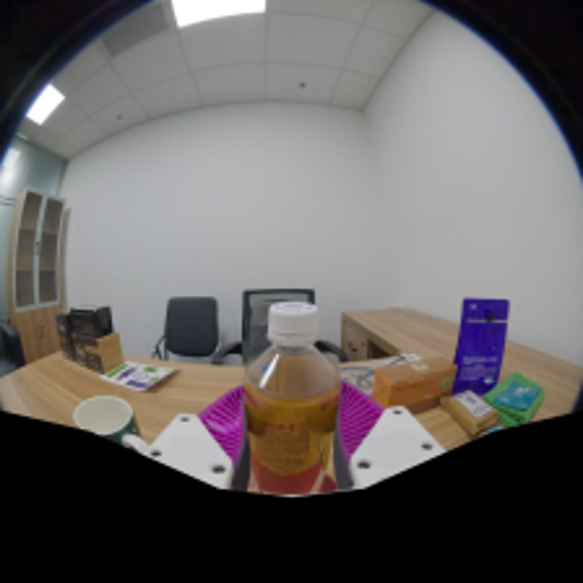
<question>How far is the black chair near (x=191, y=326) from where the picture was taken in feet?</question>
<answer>4.4 feet</answer>
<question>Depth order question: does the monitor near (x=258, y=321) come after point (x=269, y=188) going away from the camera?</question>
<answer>no</answer>
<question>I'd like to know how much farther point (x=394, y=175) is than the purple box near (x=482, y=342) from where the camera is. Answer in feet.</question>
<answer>3.4 feet</answer>
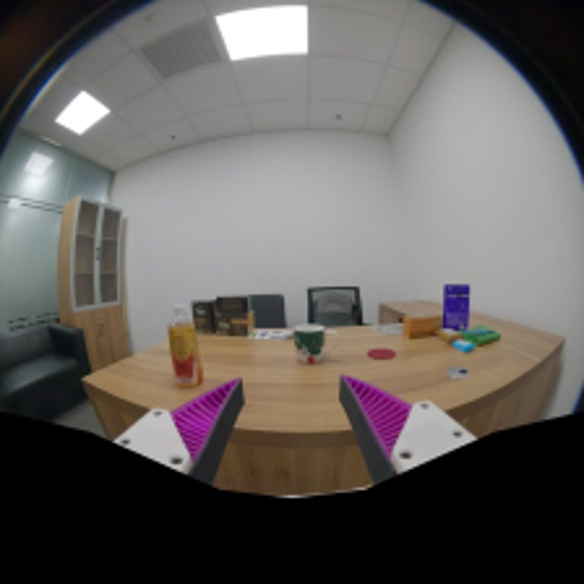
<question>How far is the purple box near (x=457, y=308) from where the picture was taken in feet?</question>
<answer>2.4 feet</answer>
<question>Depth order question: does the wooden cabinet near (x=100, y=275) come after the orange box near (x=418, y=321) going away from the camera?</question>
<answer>yes</answer>
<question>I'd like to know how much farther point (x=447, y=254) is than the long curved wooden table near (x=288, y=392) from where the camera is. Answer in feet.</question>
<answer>3.1 feet</answer>
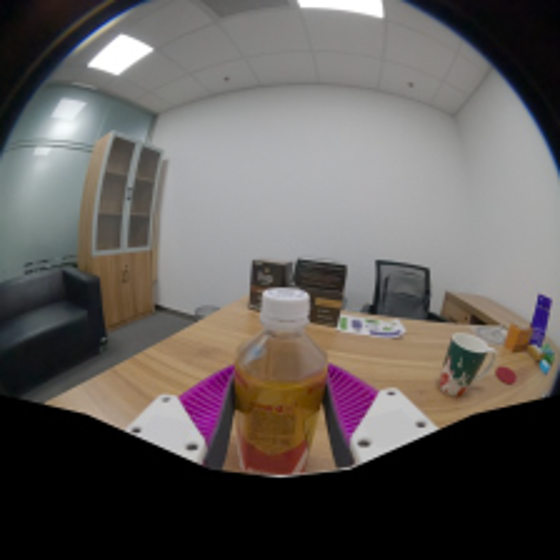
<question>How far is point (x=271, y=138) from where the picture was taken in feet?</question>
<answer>5.4 feet</answer>
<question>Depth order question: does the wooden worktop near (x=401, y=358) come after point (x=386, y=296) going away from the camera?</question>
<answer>no</answer>
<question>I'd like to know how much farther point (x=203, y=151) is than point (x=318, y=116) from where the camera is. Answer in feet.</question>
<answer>1.0 feet</answer>
